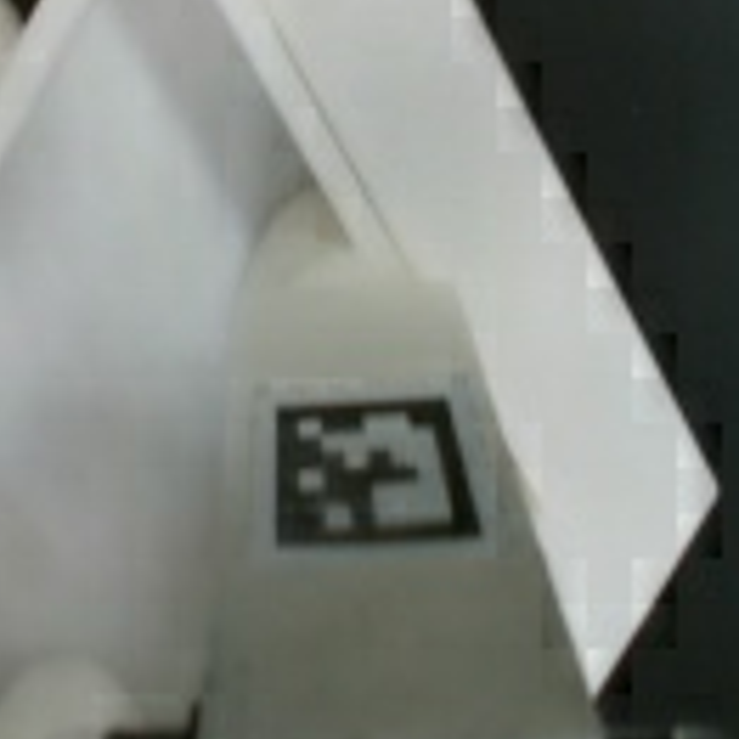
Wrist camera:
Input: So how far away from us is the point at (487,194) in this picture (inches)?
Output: 5.1
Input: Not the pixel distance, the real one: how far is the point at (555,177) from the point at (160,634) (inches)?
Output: 3.5
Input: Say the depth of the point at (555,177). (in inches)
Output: 5.2
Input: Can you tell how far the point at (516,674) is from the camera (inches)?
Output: 2.8
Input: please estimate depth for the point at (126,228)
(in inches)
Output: 6.0
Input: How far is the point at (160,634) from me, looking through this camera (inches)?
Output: 6.6
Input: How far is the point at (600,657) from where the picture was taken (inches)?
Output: 5.9
